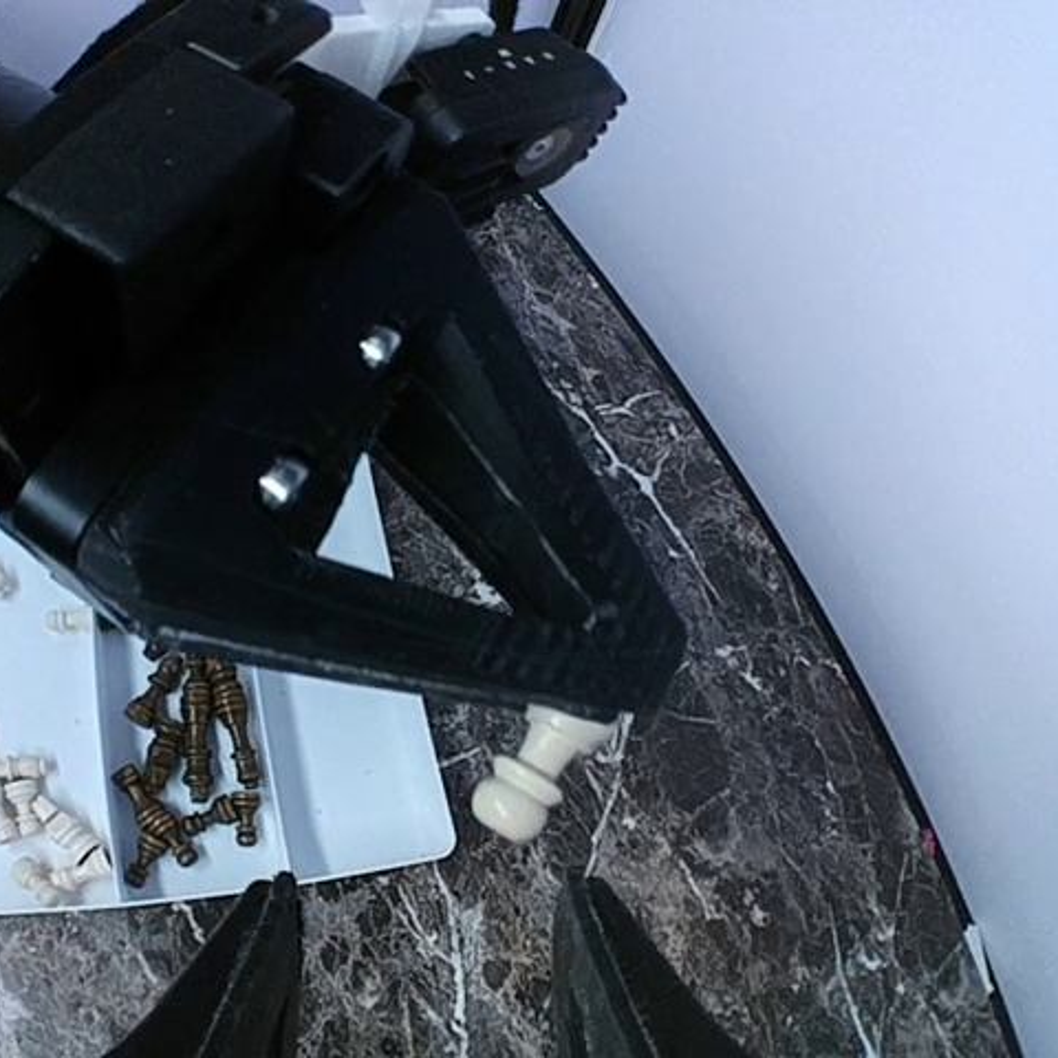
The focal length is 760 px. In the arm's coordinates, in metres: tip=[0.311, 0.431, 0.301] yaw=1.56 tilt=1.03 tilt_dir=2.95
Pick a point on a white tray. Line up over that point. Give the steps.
White tray: pixel (353, 794)
Going straight down, the gripper lands at: (265, 935)
Offset right in the image ≈ 0.041 m
Offset up in the image ≈ 0.076 m
Image right, in the arm's axes = (cos(yaw), sin(yaw)) = (cos(1.56), sin(1.56)) = (0.011, 1.000)
Image up, in the arm's axes = (-sin(yaw), cos(yaw)) = (-1.000, 0.011)
Move = offset right * image right + offset up * image up = 0.041 * (0.011, 1.000) + 0.076 * (-1.000, 0.011) = (-0.076, 0.042) m
Goal = tip + move = (0.311, 0.431) + (-0.076, 0.042) = (0.235, 0.473) m
Length of the move = sqrt((-0.076)^2 + 0.042^2) = 0.087 m
Lined up before the move (within 0.02 m)? 0.087 >= 0.02, so no
